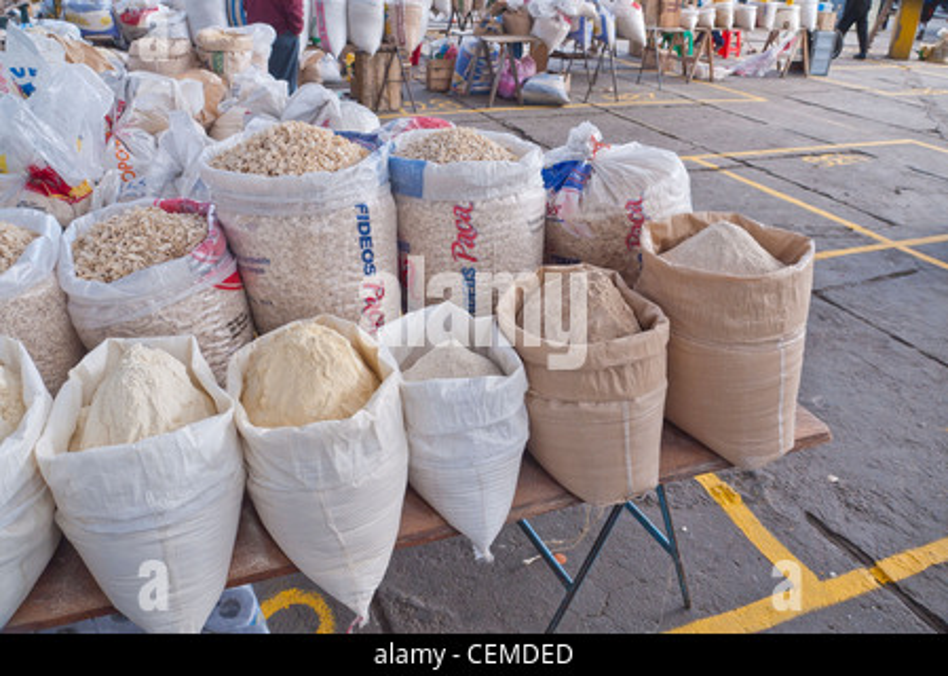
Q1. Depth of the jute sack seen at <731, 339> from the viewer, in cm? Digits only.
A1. 188.4

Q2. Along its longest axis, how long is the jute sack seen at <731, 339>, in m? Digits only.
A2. 0.540

